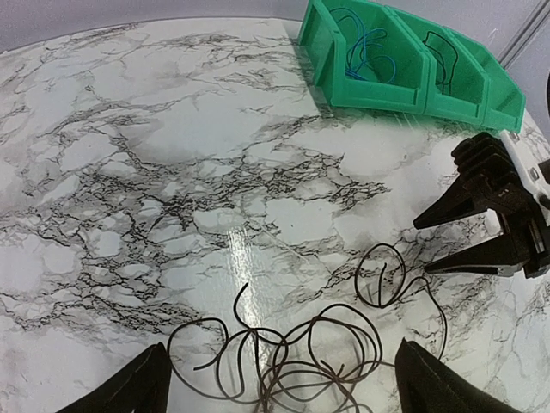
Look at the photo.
**how far behind the spot at <429, 381>, depth-wise, is the spot at <171, 342>?**
~107 mm

**I want to know how far the spot at <393, 130> is from the camera.**
~314 mm

**What is the distance between the camera and the spot at <414, 385>?**
~78 mm

**what depth is the spot at <470, 88> at**
~327 mm

**How far is the spot at <421, 246> from me, looking through this camera?**
~249 mm

**depth of the spot at <376, 107>**
~286 mm

**Judging from the image, how far is the spot at <171, 342> from the spot at <429, 381>?**
~164 mm

